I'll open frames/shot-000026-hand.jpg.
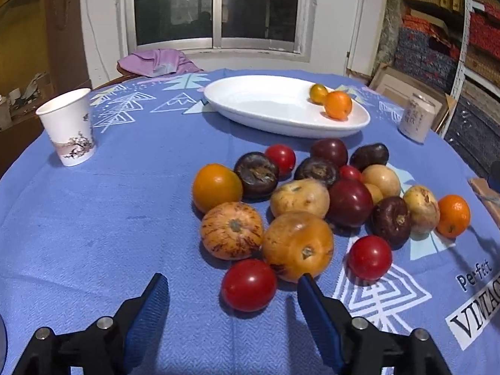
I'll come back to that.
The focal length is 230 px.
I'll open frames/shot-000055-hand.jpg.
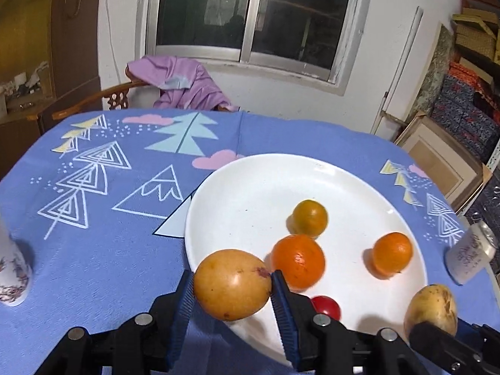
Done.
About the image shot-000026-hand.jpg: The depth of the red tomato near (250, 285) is five inches.
